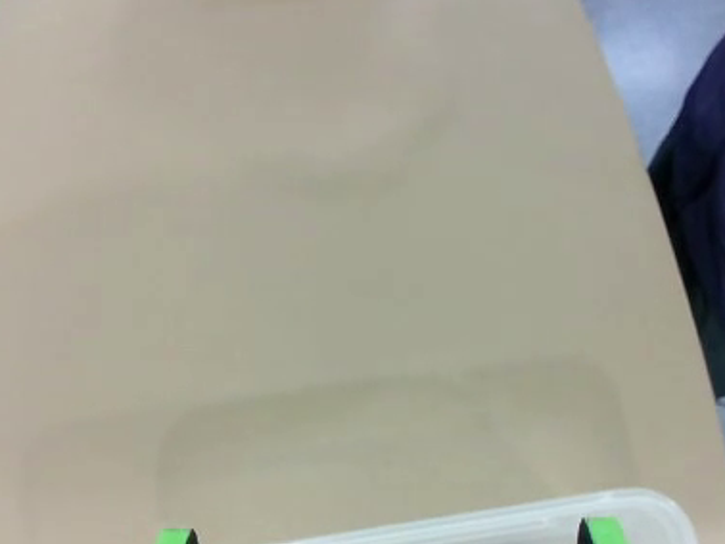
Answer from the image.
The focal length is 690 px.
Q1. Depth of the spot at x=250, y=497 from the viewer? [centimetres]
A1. 45.7 centimetres

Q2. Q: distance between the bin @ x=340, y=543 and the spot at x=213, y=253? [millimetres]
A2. 257 millimetres

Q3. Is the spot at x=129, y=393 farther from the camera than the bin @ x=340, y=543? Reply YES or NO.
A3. YES

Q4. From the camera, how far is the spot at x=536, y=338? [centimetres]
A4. 50.7 centimetres

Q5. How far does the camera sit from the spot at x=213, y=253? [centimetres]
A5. 52.8 centimetres

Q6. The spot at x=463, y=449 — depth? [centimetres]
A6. 47.4 centimetres

